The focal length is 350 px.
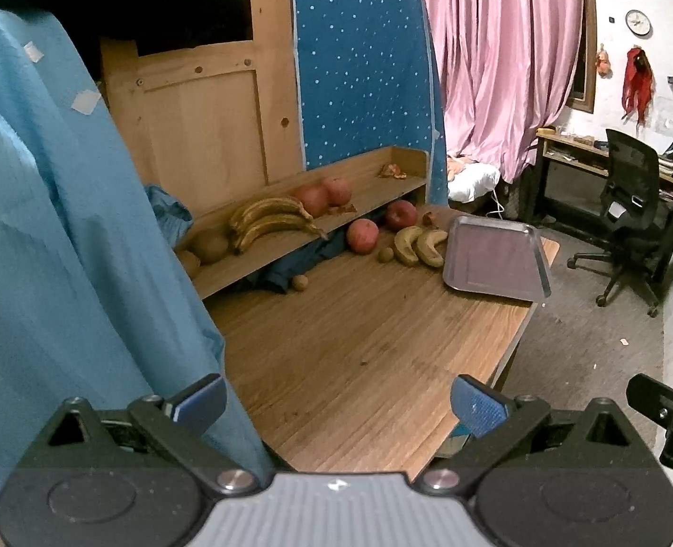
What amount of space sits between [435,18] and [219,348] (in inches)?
116.12

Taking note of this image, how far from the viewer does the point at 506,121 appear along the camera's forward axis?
7.075ft

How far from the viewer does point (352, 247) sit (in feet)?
2.180

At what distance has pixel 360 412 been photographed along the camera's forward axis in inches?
14.85

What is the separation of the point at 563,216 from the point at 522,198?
42.8 cm

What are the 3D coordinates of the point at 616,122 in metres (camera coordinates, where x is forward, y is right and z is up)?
(1.743, 1.992, 1.120)

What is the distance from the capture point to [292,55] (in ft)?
1.871

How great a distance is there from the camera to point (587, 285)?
1705mm

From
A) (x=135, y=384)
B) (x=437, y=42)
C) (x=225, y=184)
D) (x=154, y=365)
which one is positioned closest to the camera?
(x=135, y=384)

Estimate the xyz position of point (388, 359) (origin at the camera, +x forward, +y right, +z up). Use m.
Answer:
(0.444, 0.068, -0.111)

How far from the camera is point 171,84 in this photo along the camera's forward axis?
44.0 cm

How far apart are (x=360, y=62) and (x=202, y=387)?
0.762m

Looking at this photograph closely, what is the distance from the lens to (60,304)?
147mm

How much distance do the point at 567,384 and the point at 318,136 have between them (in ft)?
4.335

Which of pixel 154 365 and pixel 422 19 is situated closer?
pixel 154 365

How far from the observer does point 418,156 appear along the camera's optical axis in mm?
829

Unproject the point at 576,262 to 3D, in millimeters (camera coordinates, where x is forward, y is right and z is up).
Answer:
(1853, 1513, 92)

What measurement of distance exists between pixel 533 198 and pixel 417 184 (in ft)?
6.224

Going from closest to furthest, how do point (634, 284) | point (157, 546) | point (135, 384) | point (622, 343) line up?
1. point (157, 546)
2. point (135, 384)
3. point (622, 343)
4. point (634, 284)

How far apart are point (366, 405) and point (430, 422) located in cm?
7.7

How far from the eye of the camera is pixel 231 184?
596 millimetres

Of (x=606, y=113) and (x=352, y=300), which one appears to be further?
(x=606, y=113)

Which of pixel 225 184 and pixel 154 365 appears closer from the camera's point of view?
pixel 154 365
